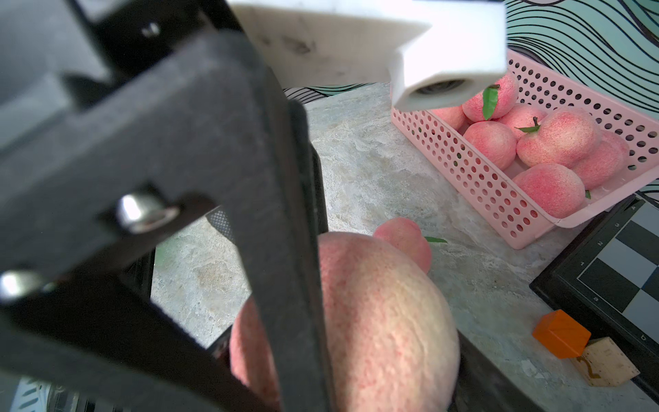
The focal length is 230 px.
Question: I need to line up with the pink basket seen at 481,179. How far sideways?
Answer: right 19.7 cm

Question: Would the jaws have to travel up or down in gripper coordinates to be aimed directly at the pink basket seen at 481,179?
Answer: down

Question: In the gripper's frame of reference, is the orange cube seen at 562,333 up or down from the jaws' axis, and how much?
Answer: down 12.4 cm

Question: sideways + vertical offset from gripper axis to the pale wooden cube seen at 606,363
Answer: right 25.2 cm / down 13.3 cm

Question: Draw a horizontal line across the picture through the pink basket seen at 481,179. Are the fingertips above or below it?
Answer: below

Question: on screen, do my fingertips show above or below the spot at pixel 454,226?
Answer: below

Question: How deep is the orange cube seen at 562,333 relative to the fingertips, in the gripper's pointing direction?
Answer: about 9.2 cm

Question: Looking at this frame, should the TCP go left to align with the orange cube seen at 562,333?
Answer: no

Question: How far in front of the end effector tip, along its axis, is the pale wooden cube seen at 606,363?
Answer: about 7.0 cm

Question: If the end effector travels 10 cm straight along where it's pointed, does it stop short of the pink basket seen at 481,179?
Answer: yes

